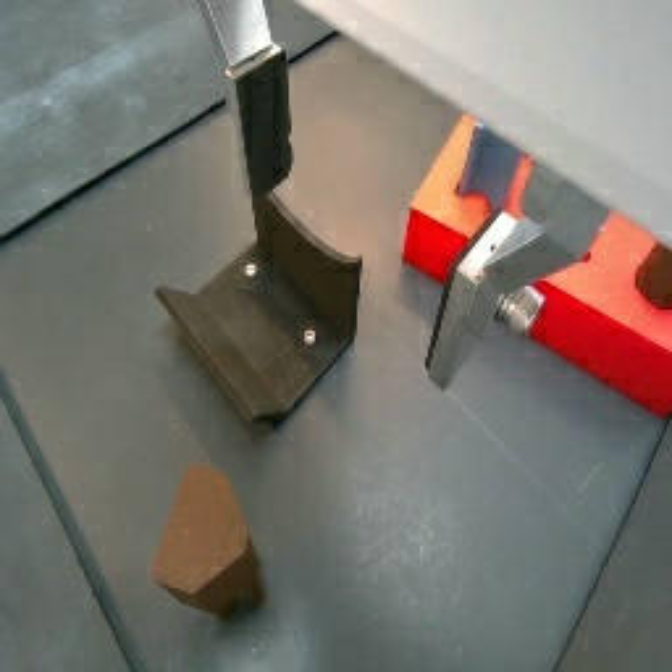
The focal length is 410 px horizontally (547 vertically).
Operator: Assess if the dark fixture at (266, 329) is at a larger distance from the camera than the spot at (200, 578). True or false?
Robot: true
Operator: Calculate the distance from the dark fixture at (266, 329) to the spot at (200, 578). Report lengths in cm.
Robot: 19 cm
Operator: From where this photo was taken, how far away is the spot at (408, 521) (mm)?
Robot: 280 mm
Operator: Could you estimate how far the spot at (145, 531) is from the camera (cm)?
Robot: 28 cm
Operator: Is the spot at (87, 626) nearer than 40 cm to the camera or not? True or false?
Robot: true
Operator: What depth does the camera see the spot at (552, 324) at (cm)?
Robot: 33 cm
